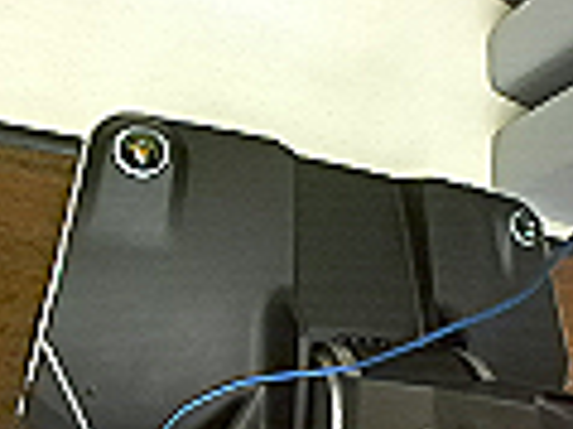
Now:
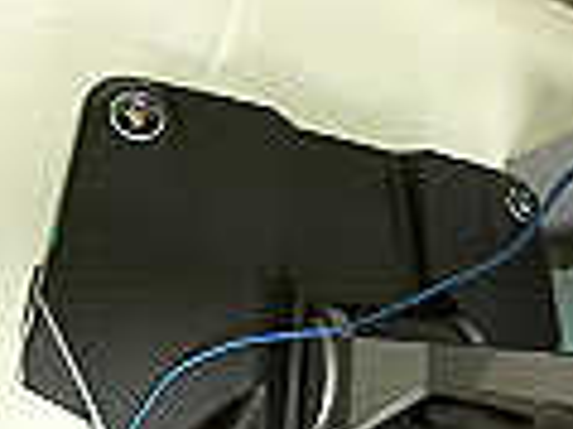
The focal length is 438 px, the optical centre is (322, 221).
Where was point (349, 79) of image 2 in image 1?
[350, 101]
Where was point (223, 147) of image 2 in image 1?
[228, 180]
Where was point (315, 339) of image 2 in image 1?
[320, 378]
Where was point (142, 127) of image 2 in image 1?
[146, 162]
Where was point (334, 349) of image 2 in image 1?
[339, 386]
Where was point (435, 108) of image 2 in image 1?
[437, 128]
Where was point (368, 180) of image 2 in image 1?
[372, 207]
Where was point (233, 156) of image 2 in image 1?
[237, 189]
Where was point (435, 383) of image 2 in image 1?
[446, 428]
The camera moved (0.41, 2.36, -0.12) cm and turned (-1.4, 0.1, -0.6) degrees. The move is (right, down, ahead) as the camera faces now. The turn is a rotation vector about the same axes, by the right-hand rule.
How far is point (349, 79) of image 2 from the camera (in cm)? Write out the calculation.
Match in image 1: (350, 101)
Lens distortion: small
Without the rotation = (350, 101) rotated by (1.4, -0.1, 0.6) degrees = (351, 90)
Parallax in y = 90 - 79 = 11 px
Pixels from centre = 90 - 221 = -131 px
Depth = (focal length * move down - pixels from centre * move ahead) / parallax = (438 * 2.36 - (-131) * (-0.12)) / 11 = (1033.68 - 15.72) / 11 = 1017.96 / 11 = 92.5 cm
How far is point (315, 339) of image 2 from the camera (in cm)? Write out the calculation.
Match in image 1: (320, 378)
Lens distortion: small
Without the rotation = (320, 378) rotated by (1.4, -0.1, 0.6) degrees = (318, 366)
Parallax in y = 366 - 339 = 27 px
Pixels from centre = 366 - 221 = 145 px
Depth = (focal length * move down - pixels from centre * move ahead) / parallax = (438 * 2.36 - 145 * (-0.12)) / 27 = (1033.68 - (-17.4)) / 27 = 1051.08 / 27 = 38.9 cm
